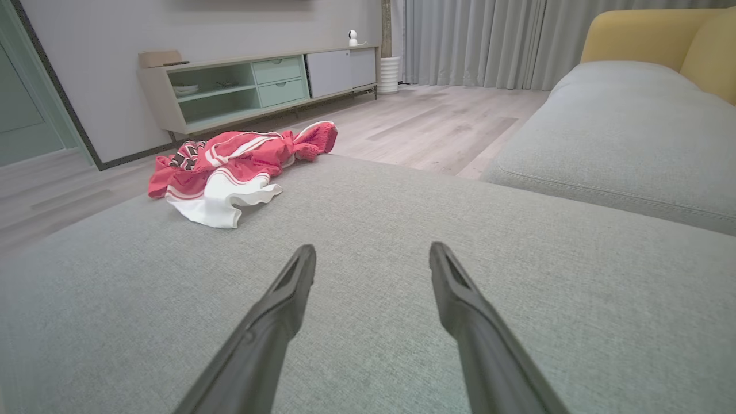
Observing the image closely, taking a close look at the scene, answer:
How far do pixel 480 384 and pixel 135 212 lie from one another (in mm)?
464

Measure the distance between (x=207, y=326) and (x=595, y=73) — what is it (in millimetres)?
1841

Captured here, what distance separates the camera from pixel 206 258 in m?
0.267

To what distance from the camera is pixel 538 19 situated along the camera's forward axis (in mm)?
2730

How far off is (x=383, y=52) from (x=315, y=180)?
10.842ft

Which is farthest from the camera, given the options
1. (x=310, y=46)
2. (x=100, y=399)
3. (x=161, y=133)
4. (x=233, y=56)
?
(x=310, y=46)

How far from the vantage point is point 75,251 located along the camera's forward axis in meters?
0.316

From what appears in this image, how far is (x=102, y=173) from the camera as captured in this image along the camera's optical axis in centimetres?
164.2

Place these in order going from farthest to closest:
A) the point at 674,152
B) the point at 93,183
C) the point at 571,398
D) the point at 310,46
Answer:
the point at 310,46, the point at 93,183, the point at 674,152, the point at 571,398

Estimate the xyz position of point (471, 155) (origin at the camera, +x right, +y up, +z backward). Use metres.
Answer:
(0.543, 0.390, -1.480)

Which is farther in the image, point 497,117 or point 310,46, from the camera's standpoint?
point 310,46

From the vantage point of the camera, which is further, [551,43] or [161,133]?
[551,43]

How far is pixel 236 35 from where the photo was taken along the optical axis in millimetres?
2031

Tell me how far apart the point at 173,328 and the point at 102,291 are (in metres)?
0.111

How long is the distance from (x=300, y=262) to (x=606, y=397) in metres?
0.166

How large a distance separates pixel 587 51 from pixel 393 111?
4.983 ft

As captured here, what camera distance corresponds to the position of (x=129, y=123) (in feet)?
5.624

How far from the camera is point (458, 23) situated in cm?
318.5

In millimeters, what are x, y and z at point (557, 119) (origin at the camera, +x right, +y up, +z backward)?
(451, 263, -662)

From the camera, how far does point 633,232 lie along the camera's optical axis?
253mm

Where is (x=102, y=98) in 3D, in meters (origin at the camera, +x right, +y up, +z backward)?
(-1.545, 0.766, -1.571)

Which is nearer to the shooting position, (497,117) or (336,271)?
(336,271)

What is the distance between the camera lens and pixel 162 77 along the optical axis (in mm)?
1507
